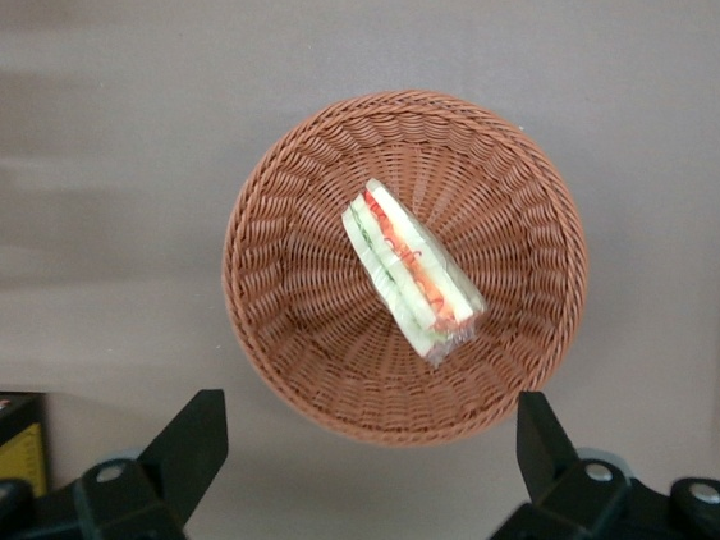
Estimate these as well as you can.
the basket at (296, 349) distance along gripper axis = 27cm
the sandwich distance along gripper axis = 19cm
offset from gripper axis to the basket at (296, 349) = left: 9cm, down: 9cm
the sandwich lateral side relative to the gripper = right
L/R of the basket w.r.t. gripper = left
